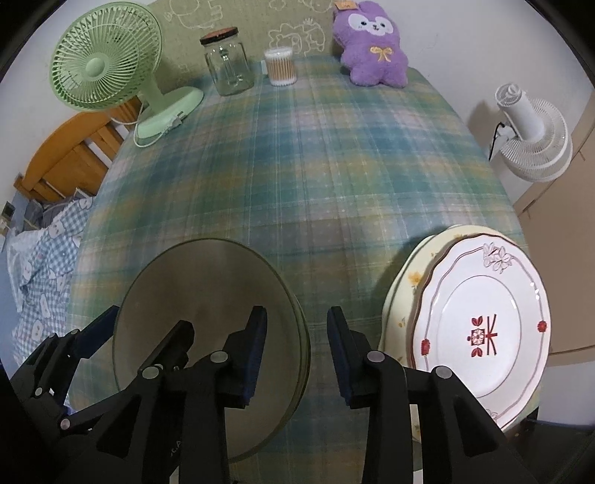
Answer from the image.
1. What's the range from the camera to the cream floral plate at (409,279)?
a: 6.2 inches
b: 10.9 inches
a
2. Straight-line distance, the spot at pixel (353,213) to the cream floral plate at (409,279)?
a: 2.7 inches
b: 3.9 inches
b
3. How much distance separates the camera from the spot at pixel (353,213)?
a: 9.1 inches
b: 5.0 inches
a
